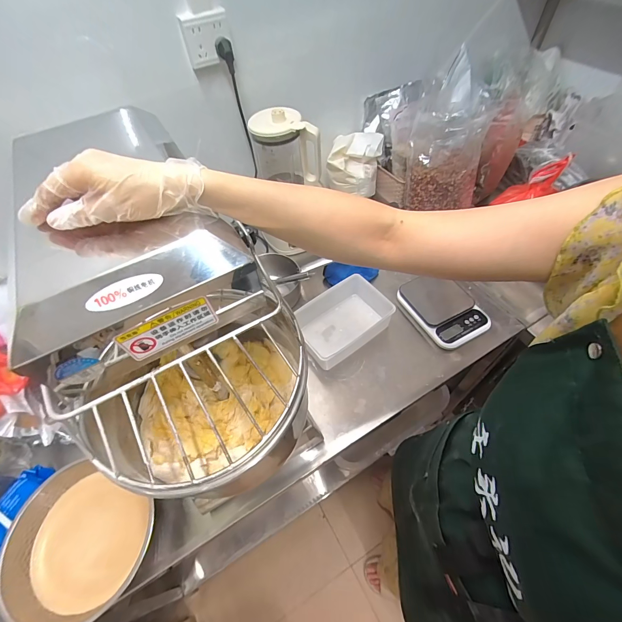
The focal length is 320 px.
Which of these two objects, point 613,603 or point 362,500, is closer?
point 613,603

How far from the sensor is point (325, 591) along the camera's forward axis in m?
1.105

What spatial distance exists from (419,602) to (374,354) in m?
0.474

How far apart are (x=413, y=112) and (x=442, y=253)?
787 mm

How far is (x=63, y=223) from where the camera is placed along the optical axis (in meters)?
0.295

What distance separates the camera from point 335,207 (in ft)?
1.118

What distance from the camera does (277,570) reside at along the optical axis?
3.701 ft

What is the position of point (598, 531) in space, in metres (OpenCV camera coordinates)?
(0.187, 0.144, 0.206)

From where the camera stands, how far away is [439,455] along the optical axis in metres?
0.496

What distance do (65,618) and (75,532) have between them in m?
0.124

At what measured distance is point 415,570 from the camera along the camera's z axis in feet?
1.979

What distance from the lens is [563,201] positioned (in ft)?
0.883

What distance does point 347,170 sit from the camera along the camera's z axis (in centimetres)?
94.9

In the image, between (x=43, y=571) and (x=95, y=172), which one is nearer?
(x=95, y=172)

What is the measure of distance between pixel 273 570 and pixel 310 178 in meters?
1.317

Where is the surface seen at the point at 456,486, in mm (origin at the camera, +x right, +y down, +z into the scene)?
(201, 242, 436)

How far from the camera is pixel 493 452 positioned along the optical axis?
0.303m

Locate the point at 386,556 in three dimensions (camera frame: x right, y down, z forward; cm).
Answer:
(23.1, 75.1, 96.9)

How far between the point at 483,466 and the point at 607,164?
1.187 meters

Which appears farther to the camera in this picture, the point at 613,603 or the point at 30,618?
the point at 30,618

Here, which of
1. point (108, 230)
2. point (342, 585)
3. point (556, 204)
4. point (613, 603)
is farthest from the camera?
point (342, 585)

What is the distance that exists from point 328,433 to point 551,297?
478 mm

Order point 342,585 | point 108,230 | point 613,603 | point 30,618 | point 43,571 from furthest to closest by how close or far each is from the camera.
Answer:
point 342,585 > point 43,571 > point 30,618 > point 108,230 > point 613,603
